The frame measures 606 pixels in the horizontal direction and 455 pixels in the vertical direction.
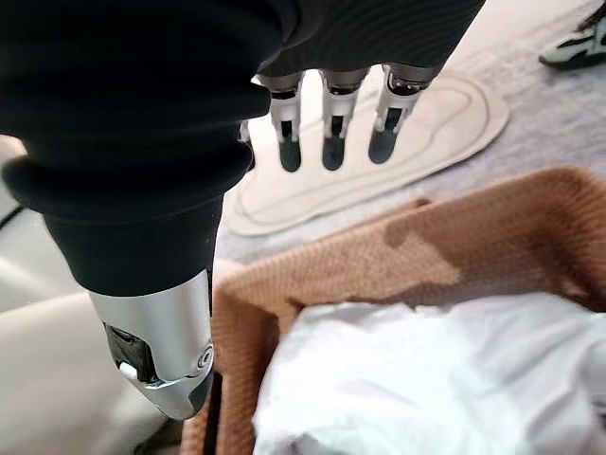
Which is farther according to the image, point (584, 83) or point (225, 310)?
point (584, 83)

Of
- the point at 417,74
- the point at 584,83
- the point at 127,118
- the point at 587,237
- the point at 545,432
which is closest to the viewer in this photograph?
the point at 127,118

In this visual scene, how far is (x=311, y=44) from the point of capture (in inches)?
3.44

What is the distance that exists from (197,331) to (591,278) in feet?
1.08

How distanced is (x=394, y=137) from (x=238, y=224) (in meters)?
0.64

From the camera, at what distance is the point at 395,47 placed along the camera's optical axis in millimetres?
90

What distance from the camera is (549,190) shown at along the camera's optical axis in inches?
10.24

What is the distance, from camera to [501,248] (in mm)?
297

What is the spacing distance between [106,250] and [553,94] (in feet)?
2.55

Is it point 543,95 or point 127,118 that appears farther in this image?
point 543,95

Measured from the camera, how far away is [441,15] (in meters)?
0.08

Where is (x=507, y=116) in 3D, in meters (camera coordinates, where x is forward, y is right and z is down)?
(0.575, 0.418, -0.242)

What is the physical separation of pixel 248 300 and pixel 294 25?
27.6cm

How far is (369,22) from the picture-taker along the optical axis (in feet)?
0.26

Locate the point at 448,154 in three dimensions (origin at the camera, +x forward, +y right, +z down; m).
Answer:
(0.585, 0.310, -0.170)

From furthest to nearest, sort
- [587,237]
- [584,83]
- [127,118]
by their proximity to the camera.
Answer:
[584,83] > [587,237] > [127,118]

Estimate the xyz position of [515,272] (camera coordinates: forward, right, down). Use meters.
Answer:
(0.293, 0.221, 0.030)

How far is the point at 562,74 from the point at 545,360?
66.6 centimetres

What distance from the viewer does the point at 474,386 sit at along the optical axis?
0.19 metres

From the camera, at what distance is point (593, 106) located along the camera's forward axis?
0.51 m

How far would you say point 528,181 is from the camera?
9.97 inches

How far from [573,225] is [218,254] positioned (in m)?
0.64

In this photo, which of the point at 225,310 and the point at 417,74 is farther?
the point at 225,310
